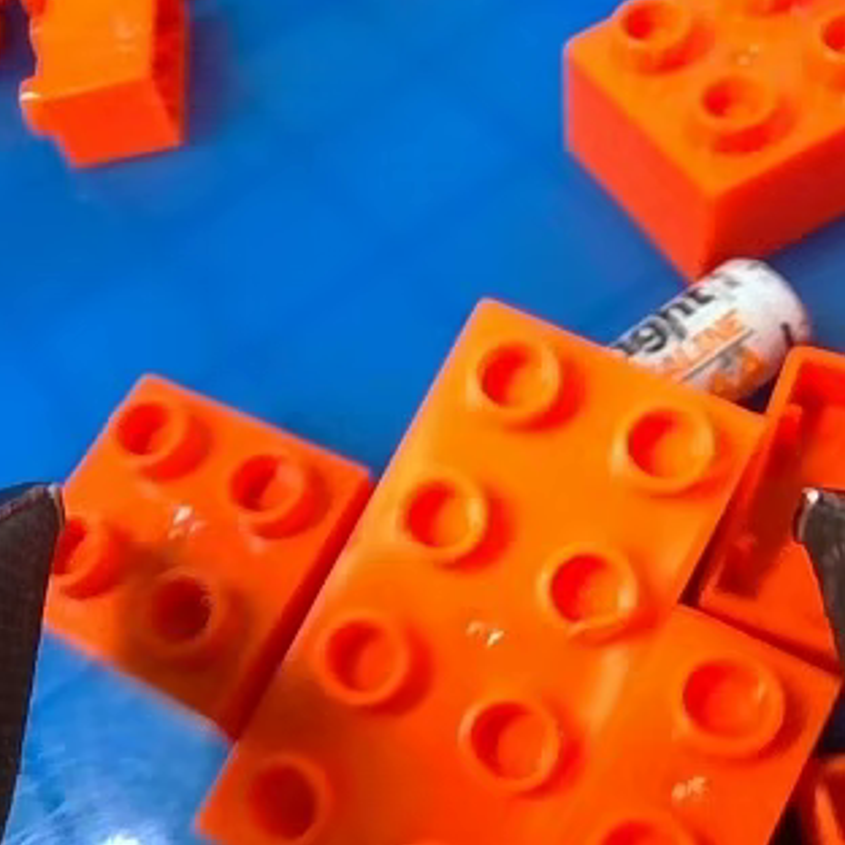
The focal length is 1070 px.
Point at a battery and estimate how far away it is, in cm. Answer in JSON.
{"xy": [724, 334], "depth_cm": 11.6}
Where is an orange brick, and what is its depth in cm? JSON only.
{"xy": [748, 101], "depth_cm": 12.4}
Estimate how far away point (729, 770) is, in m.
0.091
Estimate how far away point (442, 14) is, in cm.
17.0
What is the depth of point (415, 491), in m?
0.104
